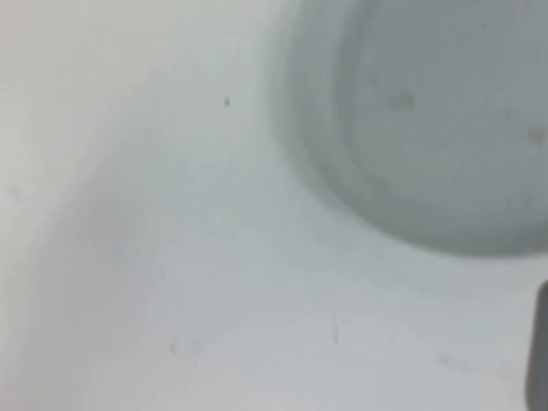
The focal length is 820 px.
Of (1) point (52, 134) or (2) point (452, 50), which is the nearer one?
(2) point (452, 50)

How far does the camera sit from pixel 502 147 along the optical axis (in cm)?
34.1

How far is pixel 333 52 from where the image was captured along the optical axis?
0.39 meters

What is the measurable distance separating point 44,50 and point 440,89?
0.23 m

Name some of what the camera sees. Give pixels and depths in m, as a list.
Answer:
- plate (518,50): 0.349 m

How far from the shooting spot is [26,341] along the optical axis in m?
0.42

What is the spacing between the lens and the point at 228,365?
0.37 metres

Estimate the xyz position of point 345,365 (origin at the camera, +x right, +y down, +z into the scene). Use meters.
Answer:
(0.030, 0.067, 0.346)

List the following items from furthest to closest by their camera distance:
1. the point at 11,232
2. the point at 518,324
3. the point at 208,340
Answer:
1. the point at 11,232
2. the point at 208,340
3. the point at 518,324

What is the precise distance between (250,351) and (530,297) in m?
0.12

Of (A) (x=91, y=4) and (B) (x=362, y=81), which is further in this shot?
(A) (x=91, y=4)

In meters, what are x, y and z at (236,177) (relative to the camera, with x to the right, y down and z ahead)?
(-0.018, -0.013, 0.393)

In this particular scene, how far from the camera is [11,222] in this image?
1.455ft

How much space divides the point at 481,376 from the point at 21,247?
245mm

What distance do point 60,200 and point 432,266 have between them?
7.93 inches

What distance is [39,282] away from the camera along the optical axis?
0.42m

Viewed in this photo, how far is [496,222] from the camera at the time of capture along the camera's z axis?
1.091ft

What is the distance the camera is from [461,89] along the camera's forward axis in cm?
35.5
